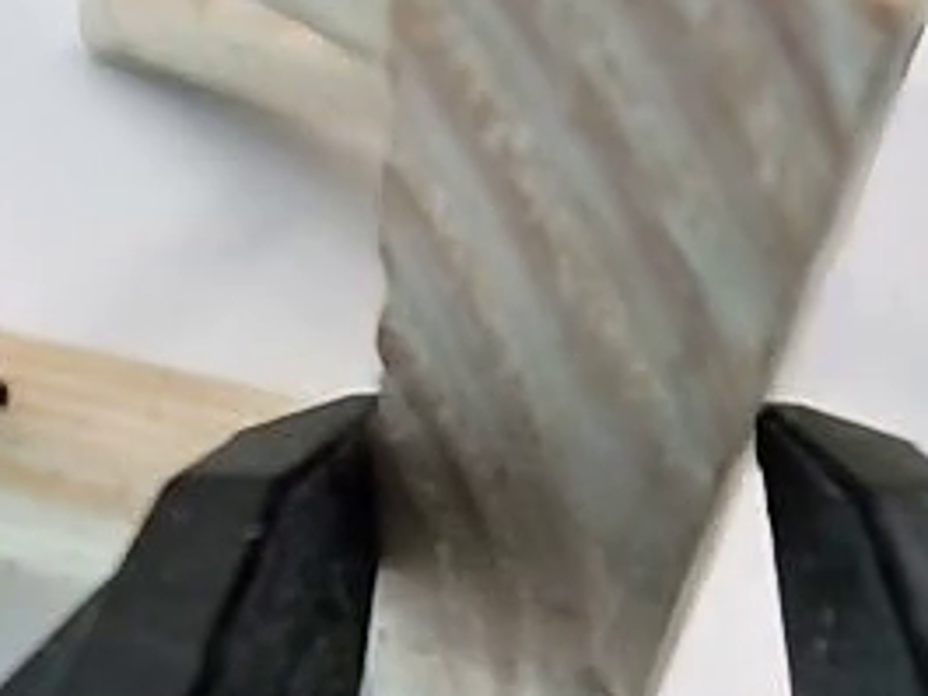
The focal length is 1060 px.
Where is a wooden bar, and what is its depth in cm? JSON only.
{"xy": [663, 8], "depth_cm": 6.6}
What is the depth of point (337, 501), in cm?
8.3
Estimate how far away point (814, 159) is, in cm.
6.8
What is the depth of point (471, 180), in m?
0.075
